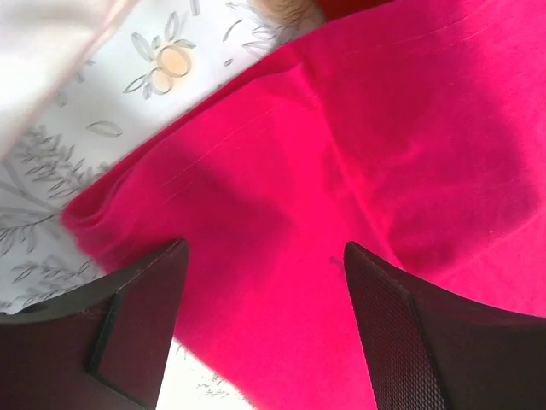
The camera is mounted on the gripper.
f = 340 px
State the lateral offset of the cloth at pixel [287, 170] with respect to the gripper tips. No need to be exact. Right 1 cm.
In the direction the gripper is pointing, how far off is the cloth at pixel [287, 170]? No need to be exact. About 4 cm.
